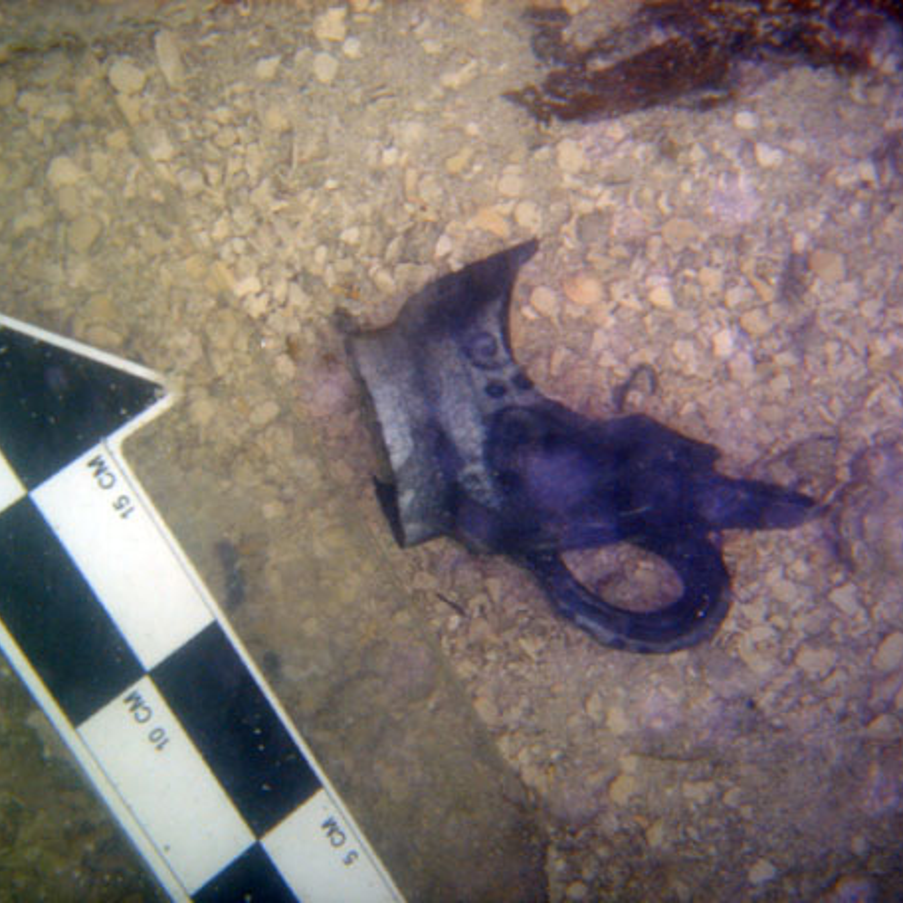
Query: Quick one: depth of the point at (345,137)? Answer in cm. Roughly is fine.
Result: 23cm
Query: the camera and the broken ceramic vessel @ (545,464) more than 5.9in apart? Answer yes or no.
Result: Yes
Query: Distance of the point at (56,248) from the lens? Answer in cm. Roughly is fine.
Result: 21cm
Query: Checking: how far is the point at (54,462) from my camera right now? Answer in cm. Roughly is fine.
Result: 20cm
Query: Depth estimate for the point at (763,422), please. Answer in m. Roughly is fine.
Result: 0.23m
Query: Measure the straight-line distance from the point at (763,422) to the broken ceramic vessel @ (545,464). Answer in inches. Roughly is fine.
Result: 3in
